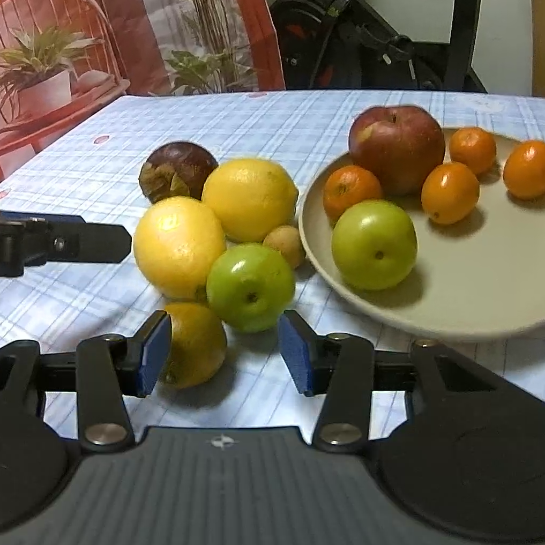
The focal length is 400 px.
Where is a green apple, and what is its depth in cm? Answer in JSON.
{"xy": [251, 286], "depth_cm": 18.7}
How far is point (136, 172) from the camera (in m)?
0.409
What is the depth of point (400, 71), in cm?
91.2
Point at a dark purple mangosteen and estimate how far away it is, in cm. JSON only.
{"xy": [178, 178], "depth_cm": 27.4}
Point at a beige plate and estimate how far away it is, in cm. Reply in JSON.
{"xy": [493, 285], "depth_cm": 17.5}
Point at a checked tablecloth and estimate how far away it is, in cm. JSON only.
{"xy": [520, 363], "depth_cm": 14.1}
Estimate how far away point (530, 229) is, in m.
0.193
